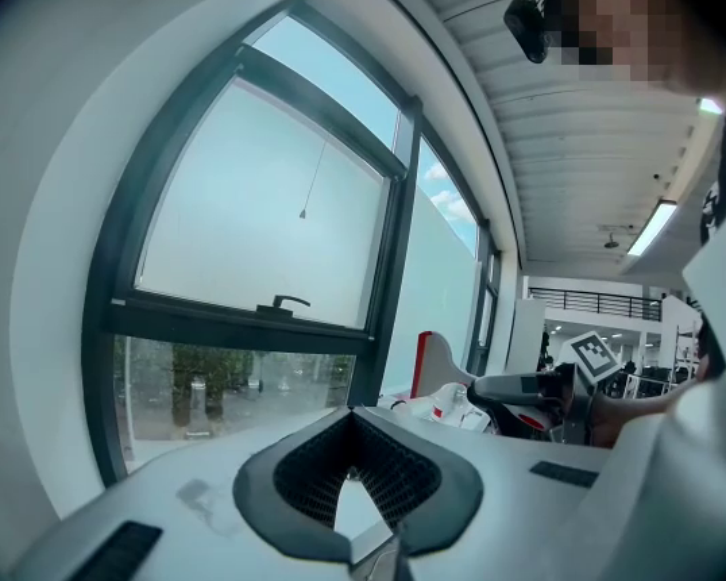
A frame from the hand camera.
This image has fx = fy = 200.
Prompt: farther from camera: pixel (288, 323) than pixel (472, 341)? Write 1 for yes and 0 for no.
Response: 0

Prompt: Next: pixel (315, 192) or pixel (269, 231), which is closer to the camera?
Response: Pixel (269, 231).

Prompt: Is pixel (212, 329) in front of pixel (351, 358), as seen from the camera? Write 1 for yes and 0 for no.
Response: 1

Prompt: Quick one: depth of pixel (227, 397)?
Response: 20 inches.

